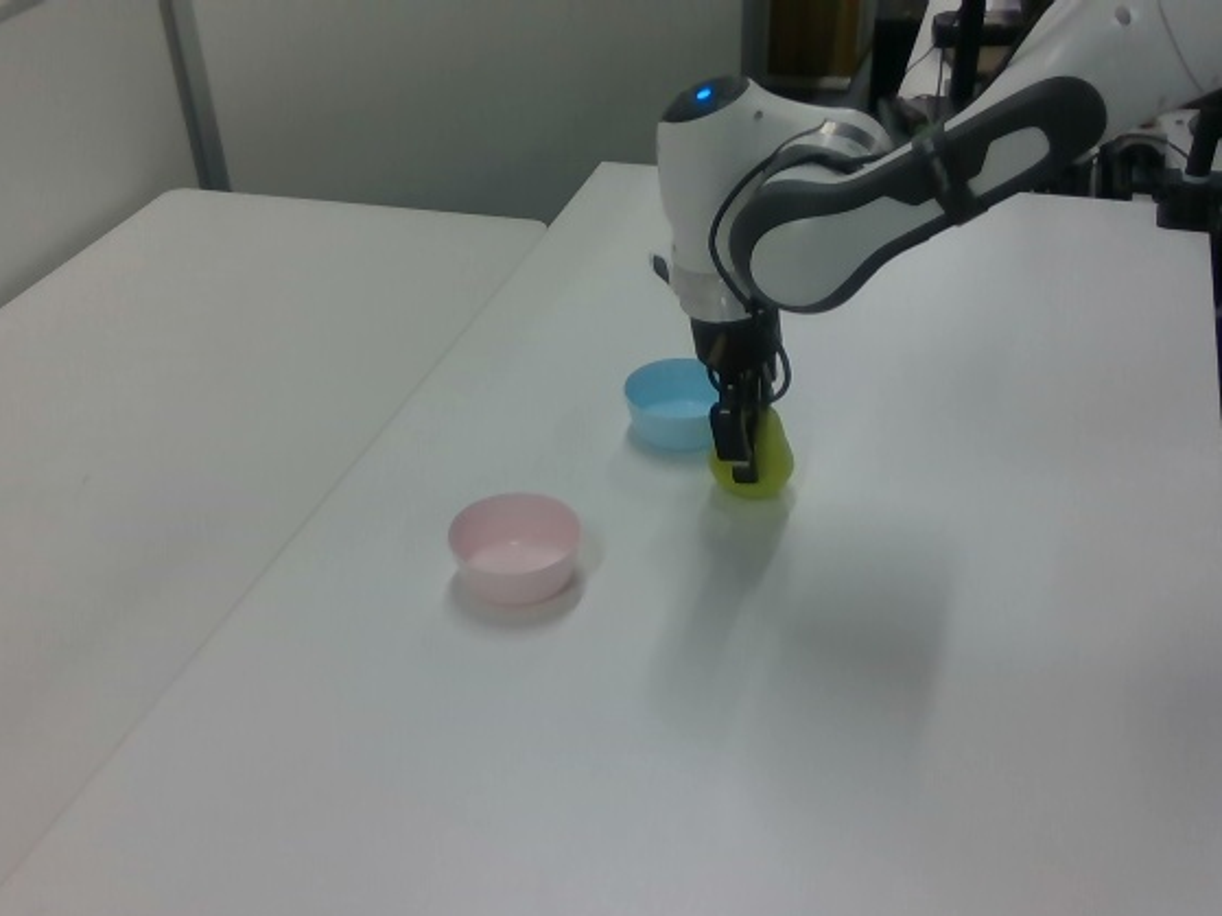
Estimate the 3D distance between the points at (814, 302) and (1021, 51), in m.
0.207
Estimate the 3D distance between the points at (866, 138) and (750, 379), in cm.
23.7
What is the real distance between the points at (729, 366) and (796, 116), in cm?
21.7
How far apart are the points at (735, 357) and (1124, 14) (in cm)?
39.1
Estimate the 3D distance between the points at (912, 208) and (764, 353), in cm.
24.2
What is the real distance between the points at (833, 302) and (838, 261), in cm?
4.2
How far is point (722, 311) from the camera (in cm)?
107.8
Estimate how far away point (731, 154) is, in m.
0.993
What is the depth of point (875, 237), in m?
0.908
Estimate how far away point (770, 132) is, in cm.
99.0
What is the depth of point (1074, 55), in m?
0.832
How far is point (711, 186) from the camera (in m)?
1.007
